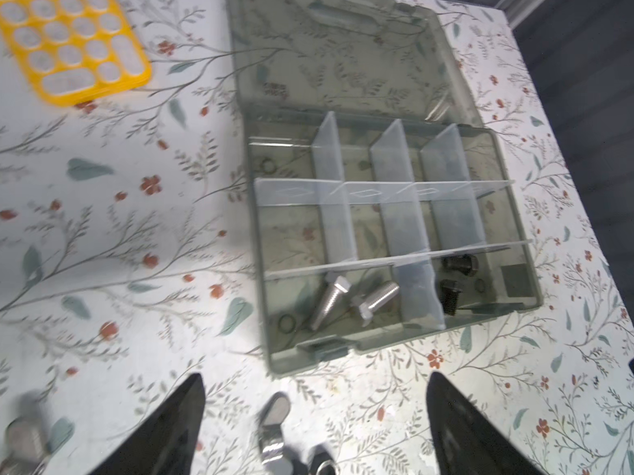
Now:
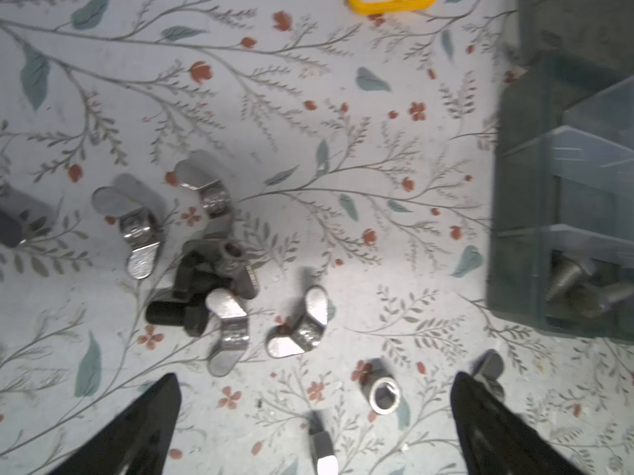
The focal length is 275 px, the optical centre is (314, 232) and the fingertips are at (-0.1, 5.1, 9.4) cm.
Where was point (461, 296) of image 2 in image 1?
[234, 352]
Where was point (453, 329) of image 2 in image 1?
[229, 389]
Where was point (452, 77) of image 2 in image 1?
[187, 142]
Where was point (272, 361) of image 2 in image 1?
out of view
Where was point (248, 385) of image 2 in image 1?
out of view
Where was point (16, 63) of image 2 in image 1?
out of view
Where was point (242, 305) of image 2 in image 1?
out of view
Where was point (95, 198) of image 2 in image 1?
out of view
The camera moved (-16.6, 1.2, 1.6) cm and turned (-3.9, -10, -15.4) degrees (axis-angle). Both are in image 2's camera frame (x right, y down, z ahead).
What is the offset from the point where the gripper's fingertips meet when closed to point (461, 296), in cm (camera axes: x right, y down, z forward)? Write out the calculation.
Same point in image 1: (234, 352)
Lens distortion: small
Without the rotation = (234, 352) rotated by (3.9, 10, 15.4) degrees = (260, 309)
Disparity in x = 260 - 461 = -201 px
Pixels from centre = 260 - 314 = -54 px
Depth = (focal length * move right - pixels from centre * move ahead) / disparity = (275 * (-16.6) - (-54) * 1.6) / (-201) = (-4565 - (-86.4)) / (-201) = -4478.6 / (-201) = 22.3 cm
Right of the camera: about 12.0 cm
Down from the camera: about 4.9 cm
From the fingertips = (right, down, depth) - fingertips = (12.0, 4.9, 22.3) - (-0.1, 5.1, 9.4) = (12.1, -0.2, 12.9) cm
Would the fingertips close on that exact spot? no
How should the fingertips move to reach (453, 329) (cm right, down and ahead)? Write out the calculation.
Same point in image 1: (229, 389)
Lens distortion: small
Without the rotation = (229, 389) rotated by (3.9, 10, 15.4) degrees = (248, 339)
Disparity in x = 248 - 453 = -205 px
Pixels from centre = 248 - 314 = -66 px
Depth = (focal length * move right - pixels from centre * move ahead) / disparity = (275 * (-16.6) - (-66) * 1.6) / (-205) = (-4565 - (-105.6)) / (-205) = -4459.4 / (-205) = 21.8 cm
Right of the camera: about 11.1 cm
Down from the camera: about 7.2 cm
From the fingertips = (right, down, depth) - fingertips = (11.1, 7.2, 21.8) - (-0.1, 5.1, 9.4) = (11.2, 2.1, 12.4) cm
Would the fingertips close on that exact spot? no
